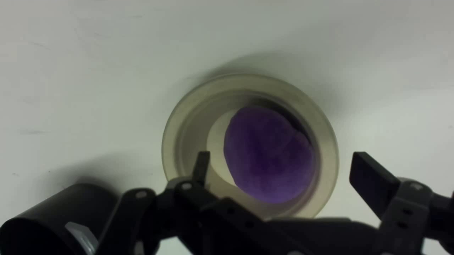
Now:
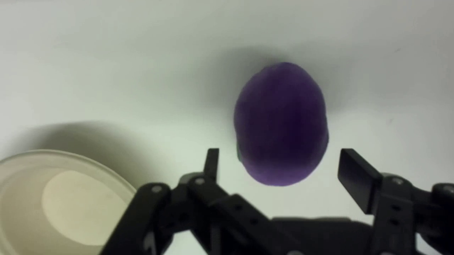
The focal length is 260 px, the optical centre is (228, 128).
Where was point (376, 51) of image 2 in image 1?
out of view
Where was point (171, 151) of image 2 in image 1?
[332, 70]
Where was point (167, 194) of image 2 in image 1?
on the gripper
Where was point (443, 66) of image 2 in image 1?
out of view
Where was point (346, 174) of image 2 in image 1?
on the gripper
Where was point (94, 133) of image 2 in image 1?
[254, 69]
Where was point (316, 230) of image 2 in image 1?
on the gripper
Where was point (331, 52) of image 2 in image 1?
out of view
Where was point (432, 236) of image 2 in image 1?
on the gripper
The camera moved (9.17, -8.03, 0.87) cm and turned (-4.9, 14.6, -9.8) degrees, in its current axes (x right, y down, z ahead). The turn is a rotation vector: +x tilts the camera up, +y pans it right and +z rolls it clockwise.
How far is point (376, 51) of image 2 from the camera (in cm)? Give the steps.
Match in image 1: out of view, so can't triangulate
Depth by eye ≈ 19.9 cm
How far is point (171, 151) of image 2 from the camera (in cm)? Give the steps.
Match in image 1: (332, 70)
Lens distortion: small
Without the rotation = (332, 70) rotated by (4.9, -14.6, 9.8) degrees = (272, 63)
Disparity in x = 272 - 171 = 101 px
Pixels from centre = 272 - 228 = 44 px
Depth = (focal length × move right - pixels from centre × move ahead) / disparity = (260 × 9.17 - 44 × 0.87) / 101 = (2384.2 - 38.28) / 101 = 2345.92 / 101 = 23.2 cm
